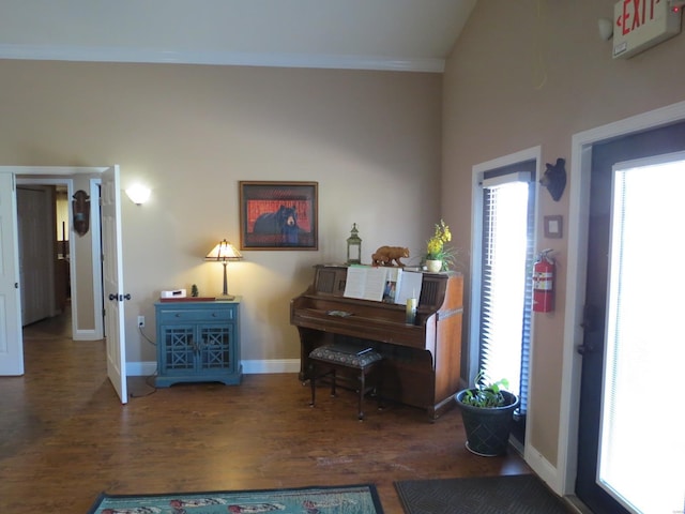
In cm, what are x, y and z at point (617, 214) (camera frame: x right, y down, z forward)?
(130, -20, 220)

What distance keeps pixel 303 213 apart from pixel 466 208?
1.51m

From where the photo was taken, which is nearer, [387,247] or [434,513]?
[434,513]

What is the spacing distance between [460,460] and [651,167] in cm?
201

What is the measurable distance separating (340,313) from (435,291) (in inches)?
31.2

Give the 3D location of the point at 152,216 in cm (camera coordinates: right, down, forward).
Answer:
(-178, -38, 438)

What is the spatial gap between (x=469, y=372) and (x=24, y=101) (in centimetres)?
456

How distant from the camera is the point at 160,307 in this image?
413 centimetres

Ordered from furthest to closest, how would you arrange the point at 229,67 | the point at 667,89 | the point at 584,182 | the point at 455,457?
the point at 229,67
the point at 455,457
the point at 584,182
the point at 667,89

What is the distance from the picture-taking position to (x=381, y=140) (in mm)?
4473

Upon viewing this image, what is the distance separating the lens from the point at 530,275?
9.69 feet

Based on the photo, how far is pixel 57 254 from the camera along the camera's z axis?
759cm

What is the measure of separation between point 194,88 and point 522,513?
164 inches

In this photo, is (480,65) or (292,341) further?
(292,341)

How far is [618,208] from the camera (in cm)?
219

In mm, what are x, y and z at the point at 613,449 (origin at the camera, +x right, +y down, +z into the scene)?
(1323, 937, 2275)

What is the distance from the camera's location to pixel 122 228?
4363mm

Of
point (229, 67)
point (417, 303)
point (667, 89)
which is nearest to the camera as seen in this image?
point (667, 89)

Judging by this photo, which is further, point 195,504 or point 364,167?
point 364,167

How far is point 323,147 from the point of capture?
4441 millimetres

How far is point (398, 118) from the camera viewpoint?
14.7ft

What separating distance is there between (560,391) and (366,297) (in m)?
1.63

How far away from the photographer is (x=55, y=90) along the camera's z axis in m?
4.20
